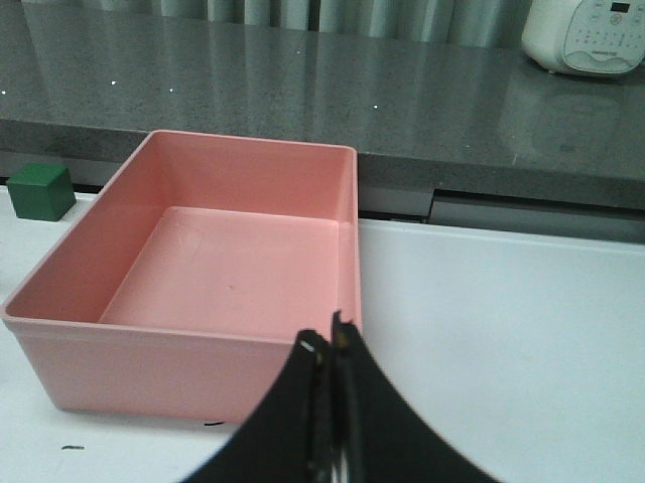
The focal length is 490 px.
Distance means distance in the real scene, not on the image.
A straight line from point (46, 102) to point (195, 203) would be 239 mm long.
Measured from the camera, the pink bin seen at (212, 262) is 537 mm away.
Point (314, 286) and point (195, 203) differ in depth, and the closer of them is point (314, 286).
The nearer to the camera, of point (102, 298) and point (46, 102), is point (102, 298).
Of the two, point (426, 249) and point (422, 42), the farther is point (422, 42).
